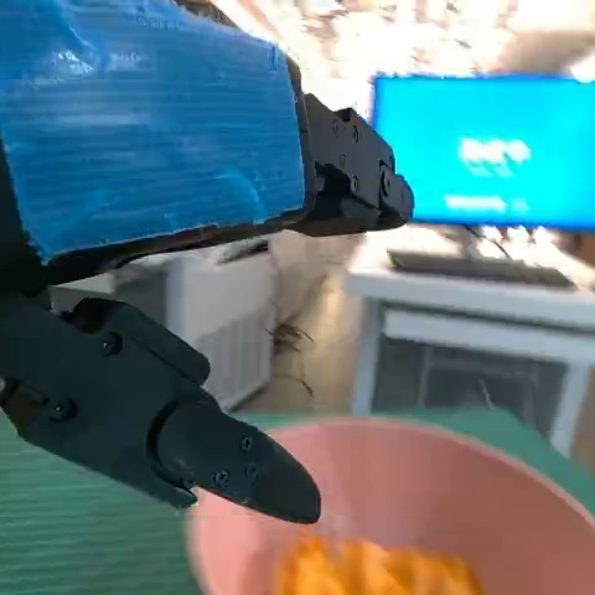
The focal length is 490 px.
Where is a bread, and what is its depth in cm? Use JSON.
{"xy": [374, 573], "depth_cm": 23.8}
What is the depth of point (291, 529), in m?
0.28
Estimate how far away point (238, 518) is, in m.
0.25
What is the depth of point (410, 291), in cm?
105.6
